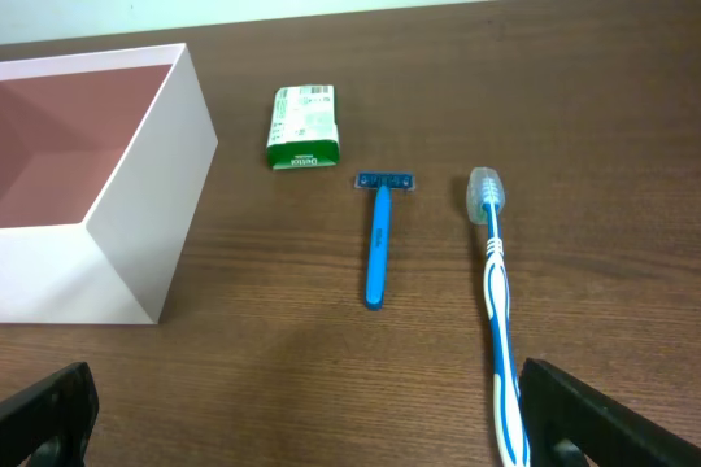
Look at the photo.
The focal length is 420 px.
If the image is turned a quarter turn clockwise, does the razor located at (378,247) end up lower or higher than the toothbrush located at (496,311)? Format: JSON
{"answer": "higher"}

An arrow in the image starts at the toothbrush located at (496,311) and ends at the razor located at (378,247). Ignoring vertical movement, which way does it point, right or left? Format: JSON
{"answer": "left"}

